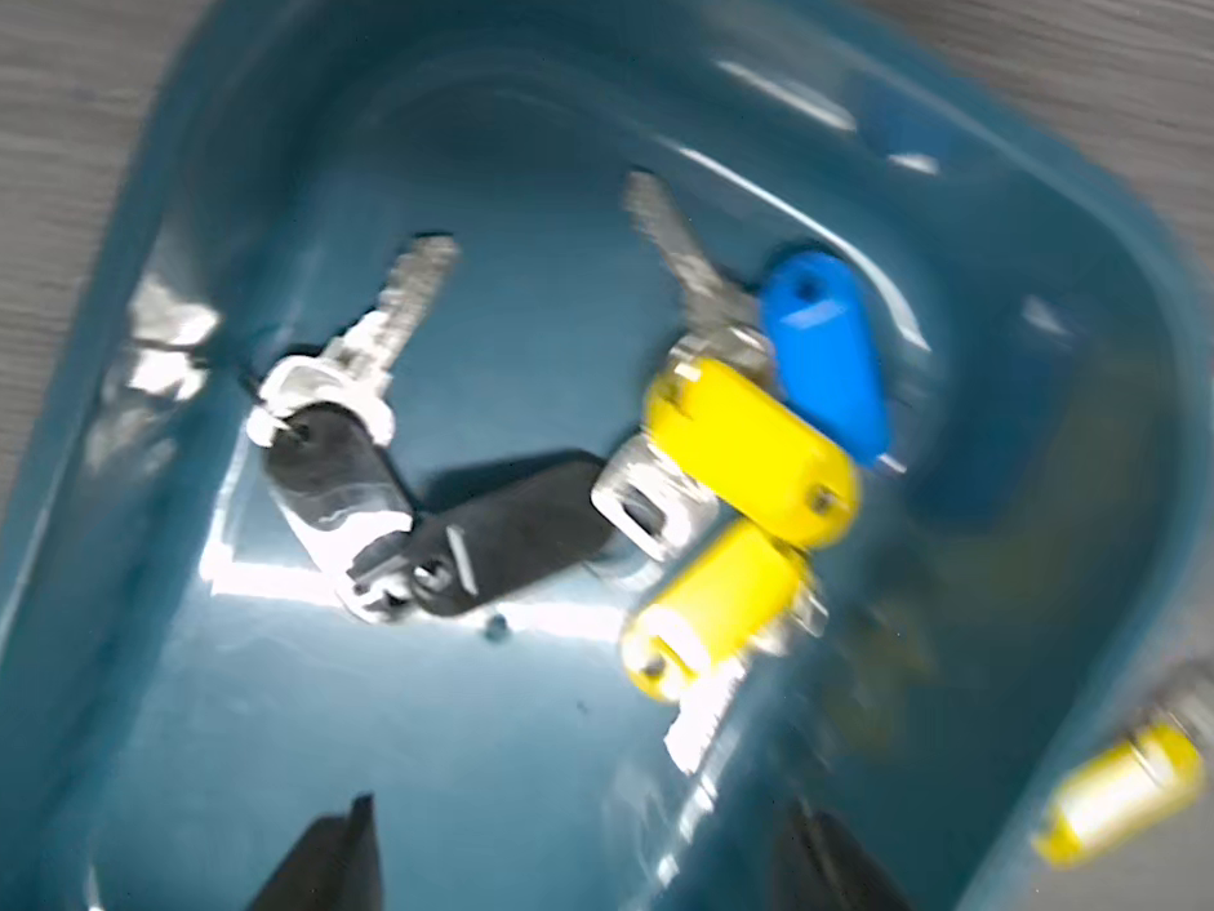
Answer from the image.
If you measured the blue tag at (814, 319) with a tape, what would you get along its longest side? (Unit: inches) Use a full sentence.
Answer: Along its longest axis, the blue tag at (814, 319) measures 1.7 in.
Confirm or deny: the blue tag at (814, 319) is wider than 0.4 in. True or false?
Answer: True
